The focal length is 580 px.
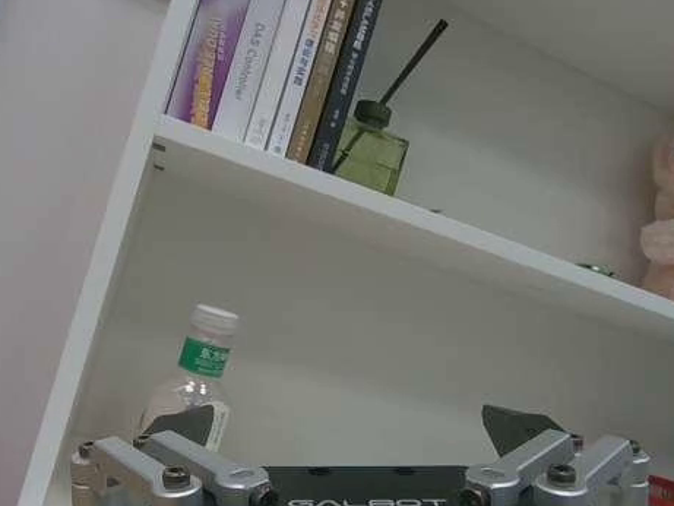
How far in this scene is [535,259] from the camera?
22.47 inches

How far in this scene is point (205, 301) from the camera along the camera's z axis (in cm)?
71.0

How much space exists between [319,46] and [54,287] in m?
0.409

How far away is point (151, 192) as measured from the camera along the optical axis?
68.5 cm

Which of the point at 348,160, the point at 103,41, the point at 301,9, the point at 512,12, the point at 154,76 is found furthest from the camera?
the point at 512,12

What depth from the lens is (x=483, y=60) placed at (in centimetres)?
82.1

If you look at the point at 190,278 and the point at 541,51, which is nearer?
the point at 190,278

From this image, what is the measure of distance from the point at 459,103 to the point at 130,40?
43.4 cm

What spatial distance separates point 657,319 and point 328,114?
0.447m

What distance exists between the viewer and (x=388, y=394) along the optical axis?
0.785m

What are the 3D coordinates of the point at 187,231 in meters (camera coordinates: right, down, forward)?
(-0.182, -0.025, 0.701)

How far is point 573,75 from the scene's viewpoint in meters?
0.867

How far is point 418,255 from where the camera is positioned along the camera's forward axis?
73.7cm

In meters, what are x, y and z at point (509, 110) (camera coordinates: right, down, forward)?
(0.243, -0.201, 0.835)

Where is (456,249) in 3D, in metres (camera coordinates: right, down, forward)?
(0.123, -0.003, 0.603)

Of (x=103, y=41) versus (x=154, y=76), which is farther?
(x=103, y=41)

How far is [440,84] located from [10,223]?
0.572 m

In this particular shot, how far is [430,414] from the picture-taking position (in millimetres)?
805

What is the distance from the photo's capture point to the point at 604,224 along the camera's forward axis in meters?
0.891

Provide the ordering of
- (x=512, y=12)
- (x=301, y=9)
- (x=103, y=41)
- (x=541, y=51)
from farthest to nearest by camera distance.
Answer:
(x=541, y=51) → (x=512, y=12) → (x=103, y=41) → (x=301, y=9)

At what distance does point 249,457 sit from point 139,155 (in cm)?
43.2

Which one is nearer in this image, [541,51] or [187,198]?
[187,198]

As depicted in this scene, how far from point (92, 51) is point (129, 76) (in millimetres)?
48
